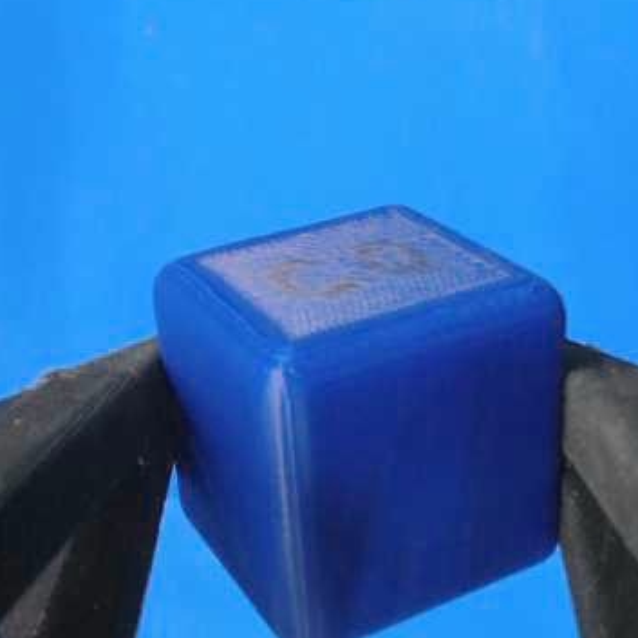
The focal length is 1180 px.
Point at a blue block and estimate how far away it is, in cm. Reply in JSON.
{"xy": [360, 409], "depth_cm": 11.8}
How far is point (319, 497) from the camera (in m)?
0.119
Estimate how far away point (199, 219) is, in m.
0.436
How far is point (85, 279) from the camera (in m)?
0.424
